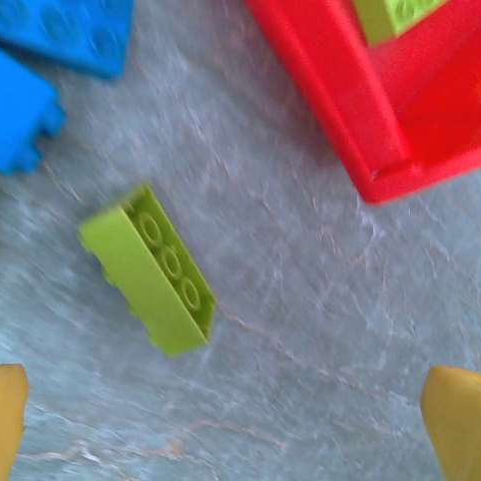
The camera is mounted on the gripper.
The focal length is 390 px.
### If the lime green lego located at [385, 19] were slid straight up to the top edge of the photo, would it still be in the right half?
yes

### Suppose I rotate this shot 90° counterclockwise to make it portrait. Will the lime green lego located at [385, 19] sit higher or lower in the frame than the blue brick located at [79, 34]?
higher

